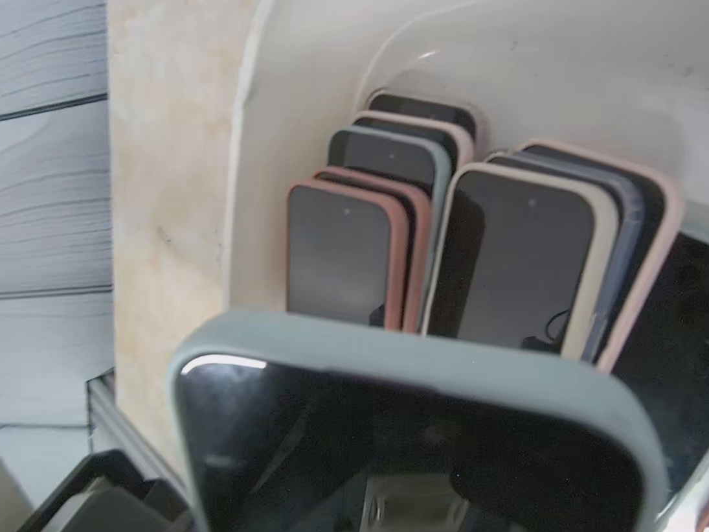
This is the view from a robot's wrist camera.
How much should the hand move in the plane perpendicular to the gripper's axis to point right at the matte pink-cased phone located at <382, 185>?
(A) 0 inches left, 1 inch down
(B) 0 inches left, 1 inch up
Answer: (B) 0 inches left, 1 inch up
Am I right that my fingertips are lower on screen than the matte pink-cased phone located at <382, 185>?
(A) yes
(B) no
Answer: (A) yes
